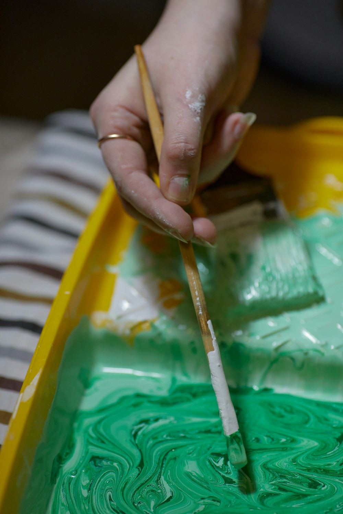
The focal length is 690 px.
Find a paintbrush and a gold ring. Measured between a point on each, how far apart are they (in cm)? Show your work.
Paintbrush: at (196, 294), depth ≈ 30.8 cm
Gold ring: at (113, 137), depth ≈ 33.7 cm
Offset across the image ≈ 8.5 cm
Depth offset = 33.7 − 30.8 = 2.9 cm
Straight-line distance = √(offset across the image² + depth offset²) = √(8.5² + 2.9²) = 9.0 cm
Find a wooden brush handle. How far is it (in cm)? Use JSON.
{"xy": [183, 247], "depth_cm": 31.5}
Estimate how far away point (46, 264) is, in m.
0.422
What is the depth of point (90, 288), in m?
0.358
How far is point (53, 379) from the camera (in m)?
0.314
